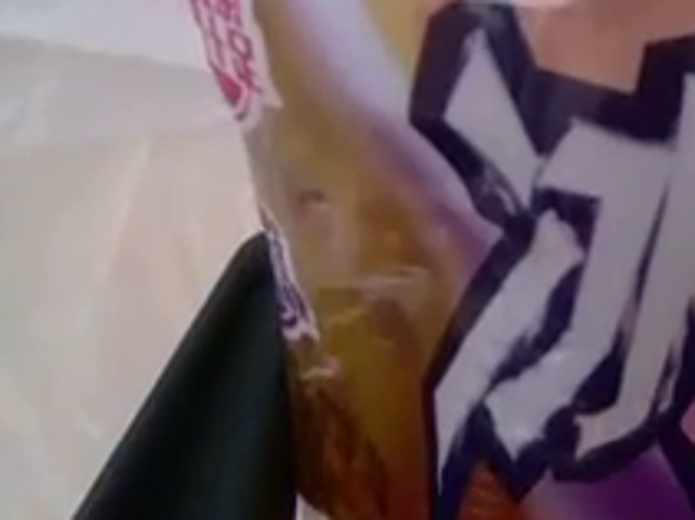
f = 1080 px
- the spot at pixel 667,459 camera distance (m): 0.071
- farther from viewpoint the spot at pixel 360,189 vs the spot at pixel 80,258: spot at pixel 80,258
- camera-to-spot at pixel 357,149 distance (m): 0.066
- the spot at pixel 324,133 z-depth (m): 0.067
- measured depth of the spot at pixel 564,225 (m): 0.063
